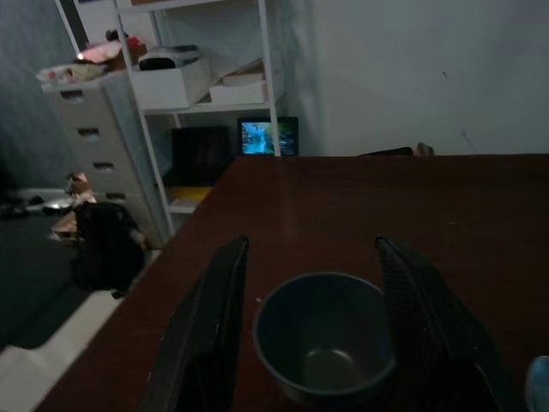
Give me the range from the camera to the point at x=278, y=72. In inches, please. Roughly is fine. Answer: 51 inches
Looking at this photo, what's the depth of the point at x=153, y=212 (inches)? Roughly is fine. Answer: 60 inches
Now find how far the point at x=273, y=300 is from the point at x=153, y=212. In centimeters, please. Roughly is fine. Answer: 135 centimeters
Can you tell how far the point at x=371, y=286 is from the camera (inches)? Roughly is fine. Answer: 11 inches
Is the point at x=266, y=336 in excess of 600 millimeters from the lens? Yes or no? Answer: no
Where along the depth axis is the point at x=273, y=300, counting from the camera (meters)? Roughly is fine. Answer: 0.29 meters
